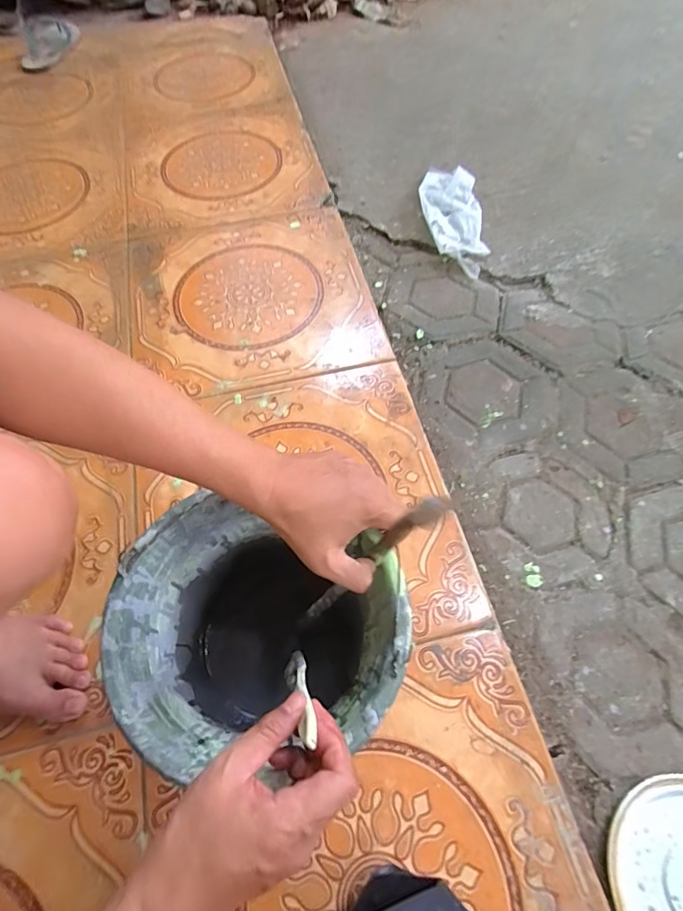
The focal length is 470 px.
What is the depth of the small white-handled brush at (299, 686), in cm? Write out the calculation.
Edges: (293, 652), (312, 751)
Real size across the view ≈ 7.6 cm
Apparent size = √((312 - 293)² + (751 - 652)²) = 101 px
Distance from the camera = focal length · real size / apparent size = 470 · 7.6 / 101 = 35.4 cm
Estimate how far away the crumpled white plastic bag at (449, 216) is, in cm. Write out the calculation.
Edges: (447, 171), (471, 279)
Real size across the view ≈ 20.8 cm
Apparent size = √((471 - 447)² + (279 - 171)²) = 111 px
Distance from the camera = focal length · real size / apparent size = 470 · 20.8 / 111 = 88.1 cm
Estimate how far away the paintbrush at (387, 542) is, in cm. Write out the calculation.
Edges: (299, 621), (450, 498)
Real size across the view ≈ 16.8 cm
Apparent size = √((450 - 299)² + (621 - 498)²) = 195 px
Distance from the camera = focal length · real size / apparent size = 470 · 16.8 / 195 = 40.5 cm
